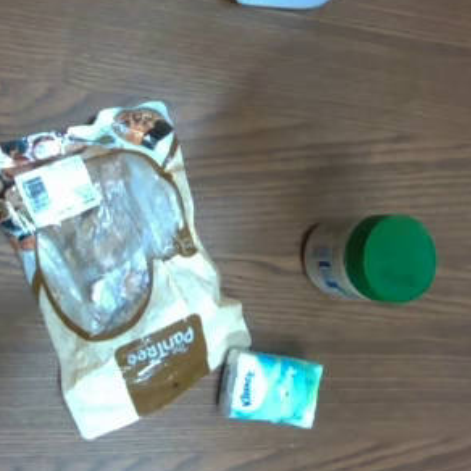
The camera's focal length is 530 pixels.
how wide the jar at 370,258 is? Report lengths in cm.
6.0
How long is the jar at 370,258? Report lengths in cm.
10.0
